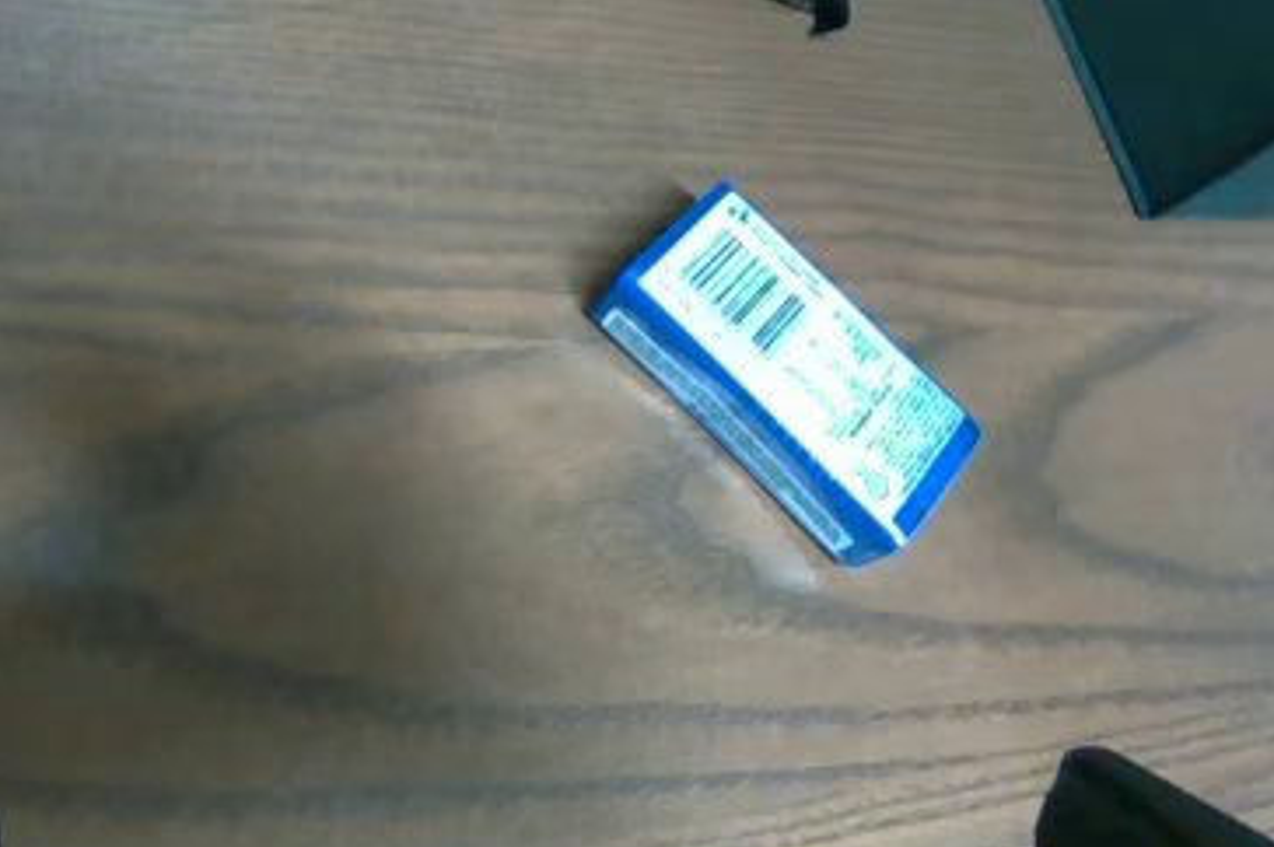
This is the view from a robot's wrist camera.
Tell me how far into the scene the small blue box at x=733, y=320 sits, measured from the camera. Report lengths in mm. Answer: approximately 225 millimetres
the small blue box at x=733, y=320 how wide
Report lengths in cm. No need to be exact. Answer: approximately 4 centimetres
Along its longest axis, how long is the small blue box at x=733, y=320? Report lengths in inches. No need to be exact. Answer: approximately 3 inches
